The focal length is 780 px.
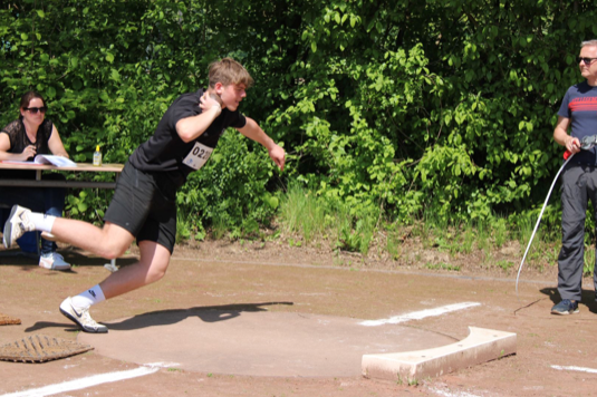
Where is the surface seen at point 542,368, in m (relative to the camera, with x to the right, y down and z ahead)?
(1.52, 1.06, 4.88)

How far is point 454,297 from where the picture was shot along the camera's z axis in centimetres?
747

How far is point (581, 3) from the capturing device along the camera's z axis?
9788 millimetres

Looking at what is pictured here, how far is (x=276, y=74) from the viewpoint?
11.8 m

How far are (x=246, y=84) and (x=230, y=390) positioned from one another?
226 centimetres

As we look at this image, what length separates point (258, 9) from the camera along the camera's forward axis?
1176cm

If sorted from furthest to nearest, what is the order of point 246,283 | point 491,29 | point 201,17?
point 201,17
point 491,29
point 246,283

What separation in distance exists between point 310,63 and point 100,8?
315cm

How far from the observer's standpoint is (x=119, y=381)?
4163mm

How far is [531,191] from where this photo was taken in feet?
33.9

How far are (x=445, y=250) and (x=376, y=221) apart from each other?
3.17ft

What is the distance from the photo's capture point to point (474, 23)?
1015cm

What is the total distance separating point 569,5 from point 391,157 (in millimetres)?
2925

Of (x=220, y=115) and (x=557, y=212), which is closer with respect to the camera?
(x=220, y=115)

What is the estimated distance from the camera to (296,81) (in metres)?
11.5

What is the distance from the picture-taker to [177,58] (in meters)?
11.2

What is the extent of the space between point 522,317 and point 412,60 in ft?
14.7

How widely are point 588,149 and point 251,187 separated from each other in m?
4.64

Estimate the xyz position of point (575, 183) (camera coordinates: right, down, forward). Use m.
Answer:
(2.45, -0.13, 6.94)

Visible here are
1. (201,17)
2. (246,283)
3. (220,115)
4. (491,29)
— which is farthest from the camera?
(201,17)

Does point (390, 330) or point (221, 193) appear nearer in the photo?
point (390, 330)

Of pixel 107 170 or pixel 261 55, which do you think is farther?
pixel 261 55

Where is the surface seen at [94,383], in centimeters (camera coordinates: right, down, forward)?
(-109, 98, 412)
